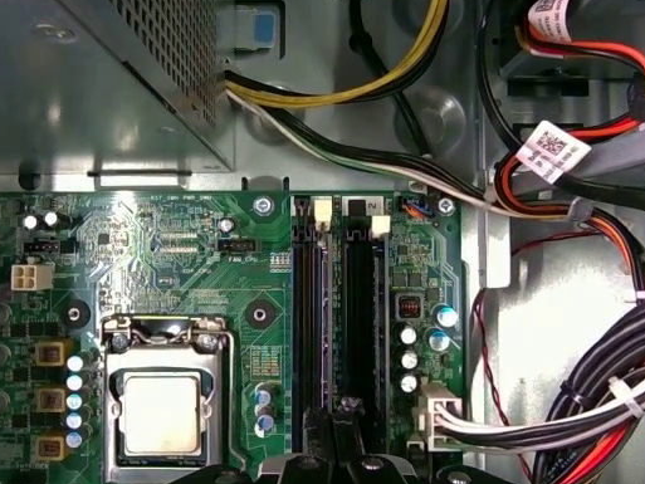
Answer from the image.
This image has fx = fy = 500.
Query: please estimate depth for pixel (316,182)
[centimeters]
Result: Its depth is about 21.0 cm.
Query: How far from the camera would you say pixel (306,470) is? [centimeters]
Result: Looks like 9.8 cm.
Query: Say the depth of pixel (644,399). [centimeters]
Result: 14.4 cm or so.
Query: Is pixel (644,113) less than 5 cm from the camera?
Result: No.
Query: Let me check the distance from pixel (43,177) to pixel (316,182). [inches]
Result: That's roughly 4.5 in.
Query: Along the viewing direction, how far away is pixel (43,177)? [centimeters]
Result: Roughly 20.3 cm from the viewpoint.
